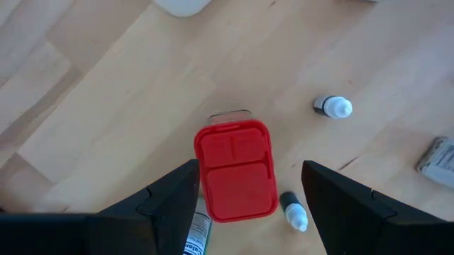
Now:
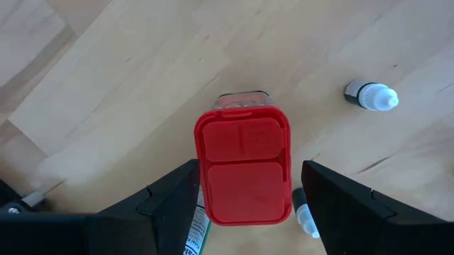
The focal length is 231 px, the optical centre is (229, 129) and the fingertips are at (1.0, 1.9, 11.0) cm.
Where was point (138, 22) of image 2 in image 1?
[136, 59]
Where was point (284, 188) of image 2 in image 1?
[269, 184]
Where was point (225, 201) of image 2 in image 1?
[223, 200]
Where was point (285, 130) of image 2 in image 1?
[266, 137]
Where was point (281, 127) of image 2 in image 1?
[262, 135]
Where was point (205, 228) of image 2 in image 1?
[206, 231]
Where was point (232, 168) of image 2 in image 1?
[226, 171]
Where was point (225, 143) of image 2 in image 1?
[220, 151]
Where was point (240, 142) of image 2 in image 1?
[231, 149]
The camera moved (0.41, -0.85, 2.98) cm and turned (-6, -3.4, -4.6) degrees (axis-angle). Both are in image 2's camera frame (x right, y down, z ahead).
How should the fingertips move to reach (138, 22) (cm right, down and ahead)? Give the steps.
Same point in image 1: (136, 59)
Lens distortion: small
Without the rotation = (136, 59) rotated by (6, 3.4, 4.6) degrees = (155, 27)
Disparity in x = 155 - 138 = 17 px
Pixels from centre = 155 - 229 = -74 px
Depth = (focal length * move right - pixels from centre * move ahead) / disparity = (231 * 0.41 - (-74) * 2.98) / 17 = (94.71 - (-220.52)) / 17 = 315.23 / 17 = 18.5 cm
Right of the camera ≈ -7.4 cm
Down from the camera ≈ -8.8 cm
Offset = (right, down, depth) - fingertips = (-7.4, -8.8, 18.5) - (1.0, 1.9, 11.0) = (-8.4, -10.7, 7.5) cm
Between the fingers? no
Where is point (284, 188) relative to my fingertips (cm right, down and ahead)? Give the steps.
Same point in image 1: (269, 184)
Lens distortion: small
Without the rotation = (269, 184) rotated by (6, 3.4, 4.6) degrees = (279, 163)
Disparity in y = 163 - 188 = -25 px
Pixels from centre = 163 - 129 = 34 px
Depth = (focal length * move down - pixels from centre * move ahead) / disparity = (231 * (-0.85) - 34 * 2.98) / (-25) = (-196.35 - 101.32) / (-25) = -297.67 / (-25) = 11.9 cm
Right of the camera = (x - centre x) * depth / focal length = (284 - 229) * 11.9 / 231 = 2.8 cm
Down from the camera = (y - centre y) * depth / focal length = (188 - 129) * 11.9 / 231 = 3.0 cm
Offset = (right, down, depth) - fingertips = (2.8, 3.0, 11.9) - (1.0, 1.9, 11.0) = (1.8, 1.1, 0.9) cm
Between the fingers? maybe
